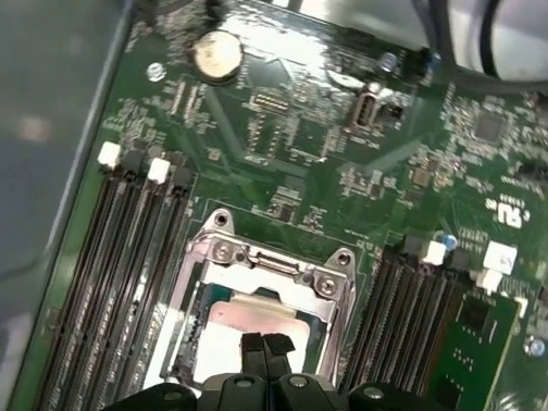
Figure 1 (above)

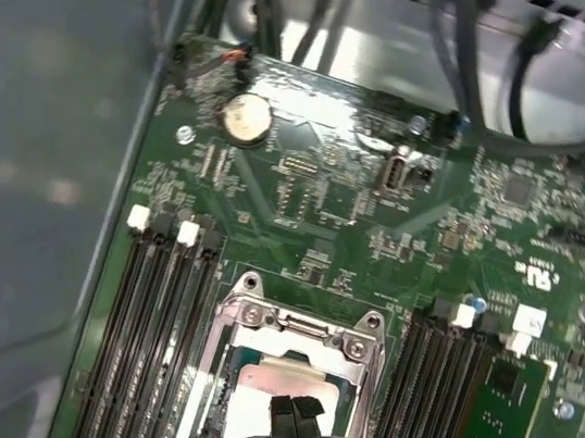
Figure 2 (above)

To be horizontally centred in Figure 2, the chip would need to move left.
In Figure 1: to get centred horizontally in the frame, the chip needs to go left.
